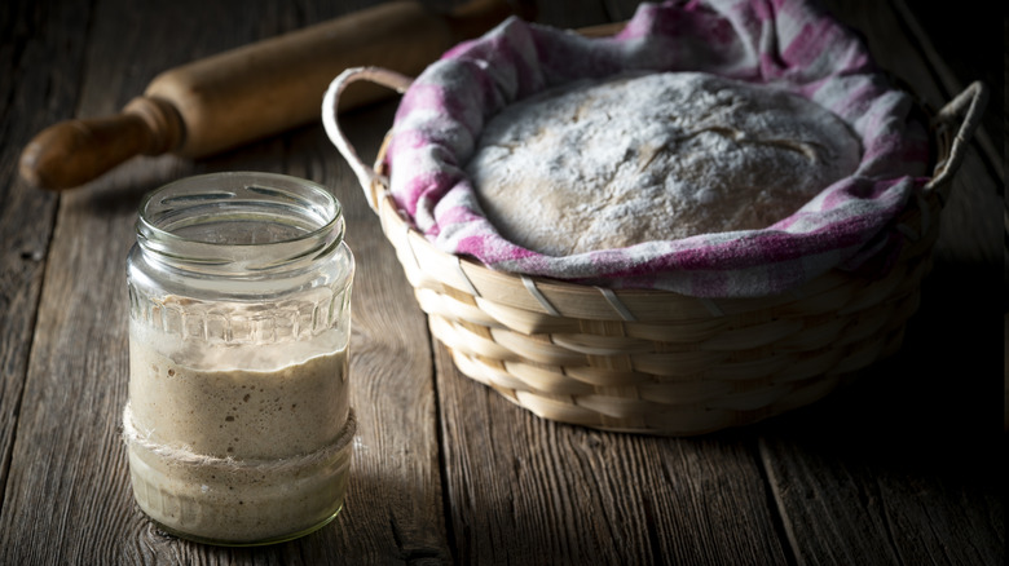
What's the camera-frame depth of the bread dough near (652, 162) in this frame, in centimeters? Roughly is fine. Roughly 78 cm.
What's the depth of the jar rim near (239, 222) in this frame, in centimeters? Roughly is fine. Roughly 68 cm.
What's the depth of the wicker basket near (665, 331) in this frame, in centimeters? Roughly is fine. Roughly 72 cm.
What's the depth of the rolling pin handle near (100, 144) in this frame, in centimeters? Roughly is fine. Roughly 97 cm.
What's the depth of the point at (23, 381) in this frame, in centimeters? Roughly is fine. Roughly 81 cm.
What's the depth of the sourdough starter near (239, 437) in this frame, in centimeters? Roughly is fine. Roughly 67 cm.
